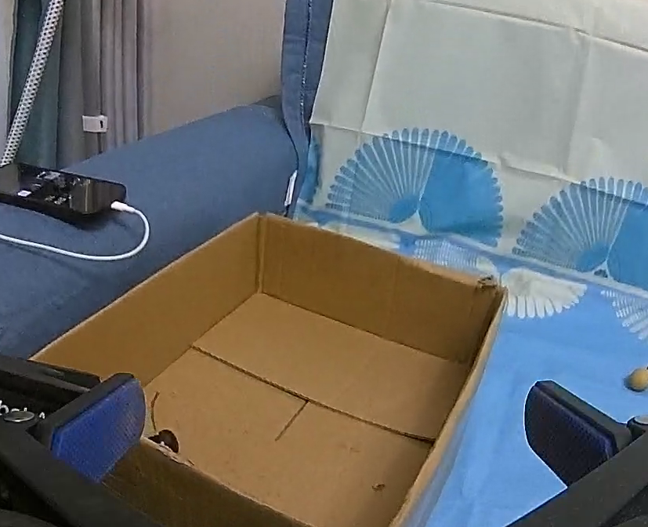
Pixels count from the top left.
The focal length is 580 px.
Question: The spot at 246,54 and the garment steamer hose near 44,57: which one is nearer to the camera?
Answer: garment steamer hose near 44,57

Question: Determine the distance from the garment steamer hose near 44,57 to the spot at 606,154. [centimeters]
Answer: 88.9

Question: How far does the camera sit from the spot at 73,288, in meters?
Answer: 0.487

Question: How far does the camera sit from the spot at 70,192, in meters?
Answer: 0.543

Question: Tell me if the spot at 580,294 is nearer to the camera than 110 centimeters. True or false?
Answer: true

